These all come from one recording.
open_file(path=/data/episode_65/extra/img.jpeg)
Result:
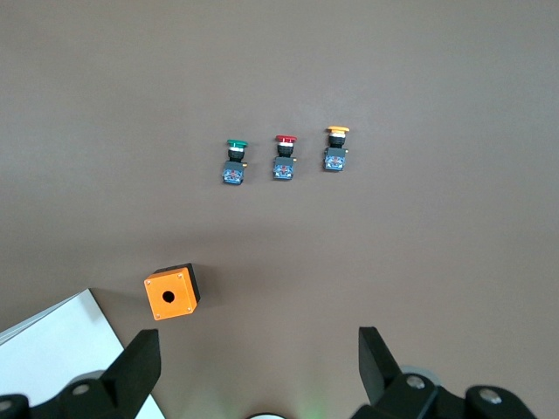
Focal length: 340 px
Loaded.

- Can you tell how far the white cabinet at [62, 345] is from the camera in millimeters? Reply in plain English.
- 530 millimetres.
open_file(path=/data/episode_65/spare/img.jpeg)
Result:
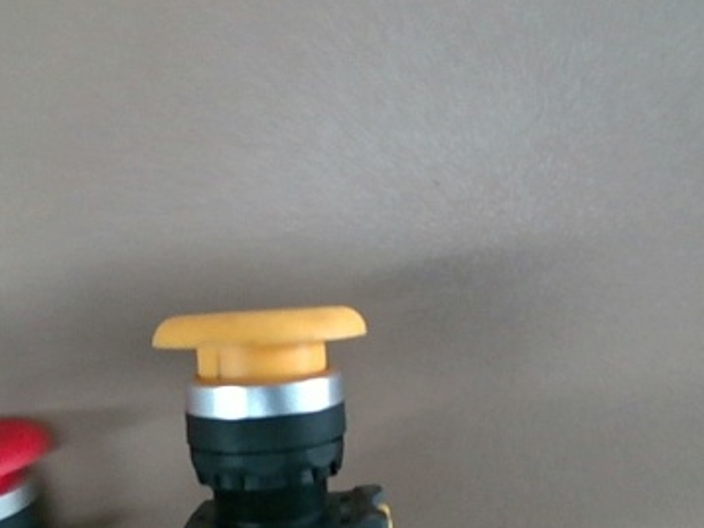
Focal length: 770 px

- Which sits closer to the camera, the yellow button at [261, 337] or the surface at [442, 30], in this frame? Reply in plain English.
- The closer one is the yellow button at [261, 337].
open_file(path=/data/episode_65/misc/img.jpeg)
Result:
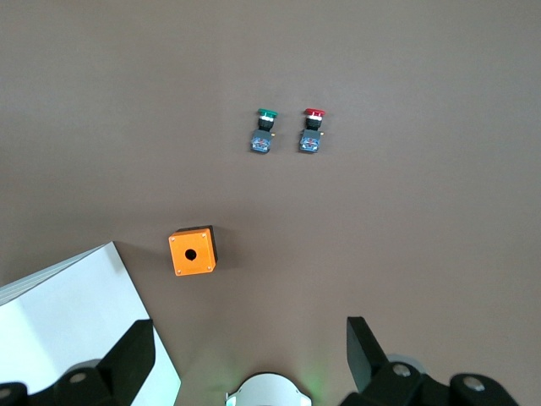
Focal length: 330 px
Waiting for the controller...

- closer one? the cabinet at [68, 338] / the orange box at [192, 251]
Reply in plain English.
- The cabinet is closest.
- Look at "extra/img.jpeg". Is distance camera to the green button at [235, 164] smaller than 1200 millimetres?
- Yep
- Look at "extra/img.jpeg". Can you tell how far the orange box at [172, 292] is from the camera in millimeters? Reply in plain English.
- I'd estimate 612 millimetres.
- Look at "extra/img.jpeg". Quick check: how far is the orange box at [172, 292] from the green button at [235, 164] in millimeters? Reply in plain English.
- It comes to 259 millimetres.
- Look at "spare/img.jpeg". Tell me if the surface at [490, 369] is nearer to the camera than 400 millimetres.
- Yep
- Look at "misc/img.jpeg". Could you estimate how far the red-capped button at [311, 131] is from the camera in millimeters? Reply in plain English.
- Estimated at 608 millimetres.
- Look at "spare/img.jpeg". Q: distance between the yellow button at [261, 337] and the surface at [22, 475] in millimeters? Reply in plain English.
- I get 88 millimetres.
